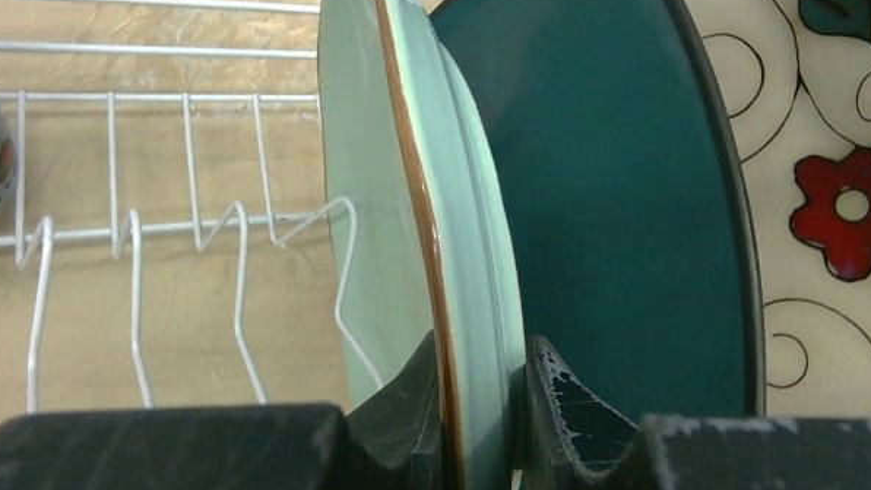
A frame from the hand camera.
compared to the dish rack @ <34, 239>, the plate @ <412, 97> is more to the right in this shot.
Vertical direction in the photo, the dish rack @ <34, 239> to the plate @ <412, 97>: up.
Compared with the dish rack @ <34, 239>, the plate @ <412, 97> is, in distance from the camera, closer.
